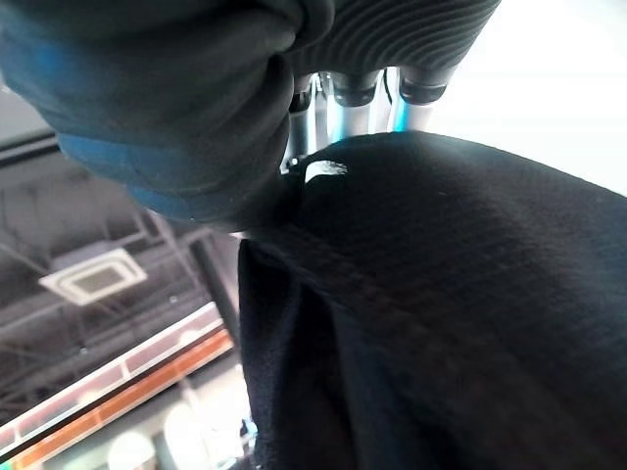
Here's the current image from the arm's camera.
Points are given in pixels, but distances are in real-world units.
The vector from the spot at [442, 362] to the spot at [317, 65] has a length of 0.08 m.
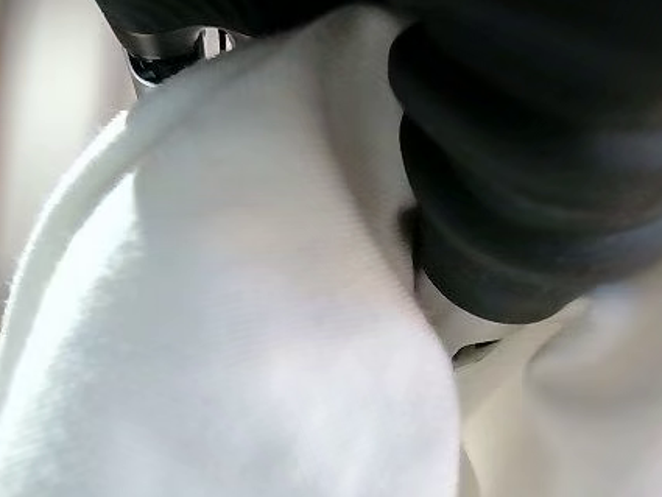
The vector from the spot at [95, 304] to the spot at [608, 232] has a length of 0.07 m.
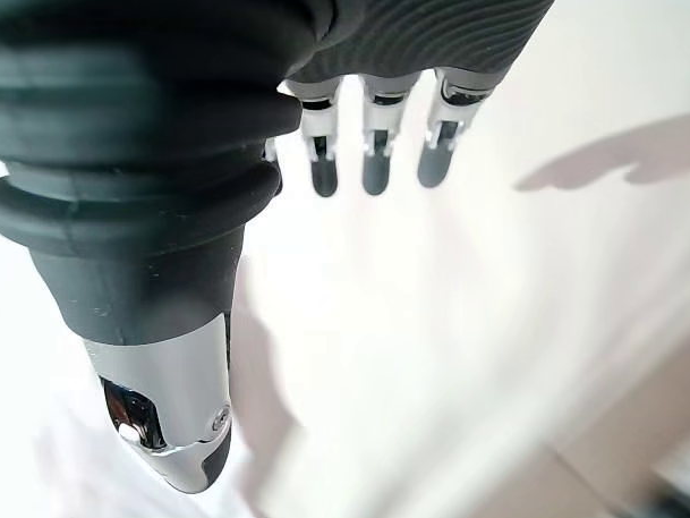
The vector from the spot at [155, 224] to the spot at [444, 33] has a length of 0.07 m.
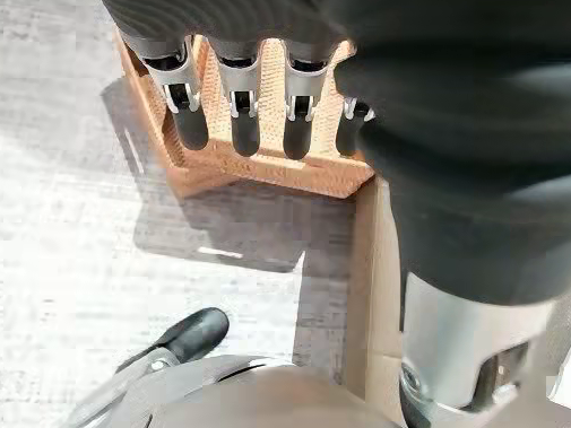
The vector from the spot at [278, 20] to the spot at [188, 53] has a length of 0.06 m.
